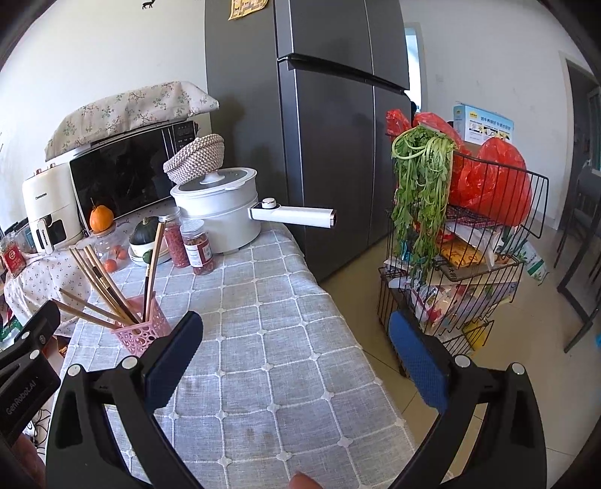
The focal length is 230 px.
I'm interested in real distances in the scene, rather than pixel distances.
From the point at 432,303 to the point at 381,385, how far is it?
216 millimetres

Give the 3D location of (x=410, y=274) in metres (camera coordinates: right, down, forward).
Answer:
(0.253, 0.057, 0.468)

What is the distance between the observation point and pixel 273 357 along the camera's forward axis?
0.32 meters

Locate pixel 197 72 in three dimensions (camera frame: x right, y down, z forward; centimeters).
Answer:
(-47.1, -83.9, 78.7)

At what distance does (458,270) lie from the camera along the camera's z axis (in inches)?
12.36

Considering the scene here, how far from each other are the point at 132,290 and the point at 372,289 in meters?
0.83

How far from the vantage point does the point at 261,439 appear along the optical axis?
0.21 meters

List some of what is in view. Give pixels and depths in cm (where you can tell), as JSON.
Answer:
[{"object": "wire rack", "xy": [470, 263]}, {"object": "pink cup", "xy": [141, 333], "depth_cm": 26.3}]

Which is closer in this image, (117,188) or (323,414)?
(323,414)

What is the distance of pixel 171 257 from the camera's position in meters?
0.58

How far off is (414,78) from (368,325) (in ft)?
8.78

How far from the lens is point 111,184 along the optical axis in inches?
20.93

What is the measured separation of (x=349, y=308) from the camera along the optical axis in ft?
2.67

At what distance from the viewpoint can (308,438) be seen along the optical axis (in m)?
0.21

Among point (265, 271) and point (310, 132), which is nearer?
point (265, 271)

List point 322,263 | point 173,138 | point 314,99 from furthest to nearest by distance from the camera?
point 322,263 → point 173,138 → point 314,99

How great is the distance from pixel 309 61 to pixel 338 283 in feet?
2.67

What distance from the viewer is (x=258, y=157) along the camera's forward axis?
763 millimetres
